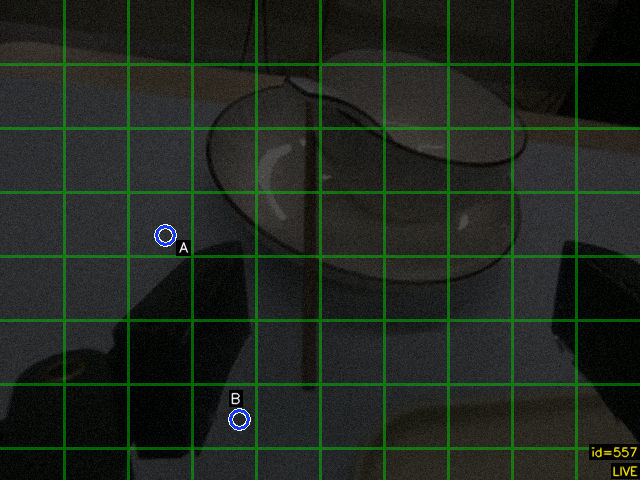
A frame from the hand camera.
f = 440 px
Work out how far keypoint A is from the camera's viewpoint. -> 22.4 cm.
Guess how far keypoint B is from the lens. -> 16.7 cm.
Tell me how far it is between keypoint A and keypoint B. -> 10.2 cm.
